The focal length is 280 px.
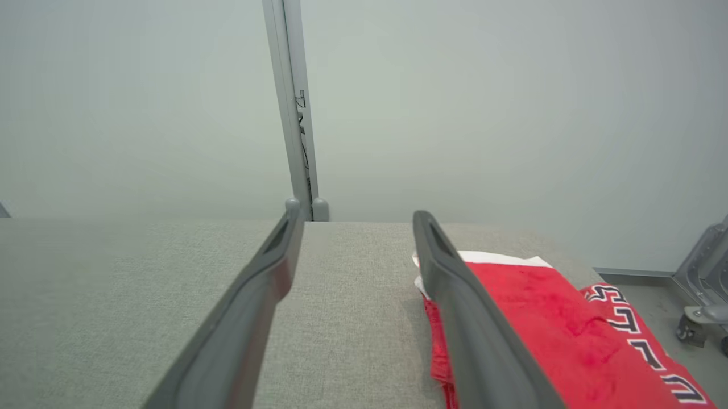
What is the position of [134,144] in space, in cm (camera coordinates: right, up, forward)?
(-55.1, 13.7, 66.0)

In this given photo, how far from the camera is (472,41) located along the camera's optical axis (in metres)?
0.500

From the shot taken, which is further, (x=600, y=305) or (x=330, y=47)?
(x=330, y=47)

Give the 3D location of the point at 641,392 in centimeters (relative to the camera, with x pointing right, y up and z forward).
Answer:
(17.2, -11.9, 15.9)

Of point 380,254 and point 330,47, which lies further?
point 330,47

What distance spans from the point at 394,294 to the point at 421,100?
0.414 metres

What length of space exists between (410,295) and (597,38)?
56.5 centimetres

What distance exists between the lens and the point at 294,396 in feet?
0.667

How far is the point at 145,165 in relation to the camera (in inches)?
26.98

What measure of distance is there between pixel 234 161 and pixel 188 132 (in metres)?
0.116

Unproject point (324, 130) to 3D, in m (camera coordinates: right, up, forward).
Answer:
(-0.083, 0.154, 0.610)

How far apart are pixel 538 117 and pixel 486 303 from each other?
61.7cm

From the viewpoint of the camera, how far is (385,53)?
20.59 inches

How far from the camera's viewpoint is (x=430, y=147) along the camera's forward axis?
60.7 centimetres

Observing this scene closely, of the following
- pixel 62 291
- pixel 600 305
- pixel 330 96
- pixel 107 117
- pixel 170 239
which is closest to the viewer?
pixel 600 305

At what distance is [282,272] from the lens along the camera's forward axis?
0.267 feet

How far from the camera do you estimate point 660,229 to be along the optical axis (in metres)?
0.654

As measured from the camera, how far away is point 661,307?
2.059ft

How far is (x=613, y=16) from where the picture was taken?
1.498ft

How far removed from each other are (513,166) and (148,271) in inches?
26.47

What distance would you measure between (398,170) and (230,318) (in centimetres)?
59.8

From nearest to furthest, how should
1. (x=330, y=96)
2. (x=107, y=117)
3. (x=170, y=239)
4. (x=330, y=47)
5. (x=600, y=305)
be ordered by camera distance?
(x=600, y=305), (x=170, y=239), (x=330, y=47), (x=330, y=96), (x=107, y=117)
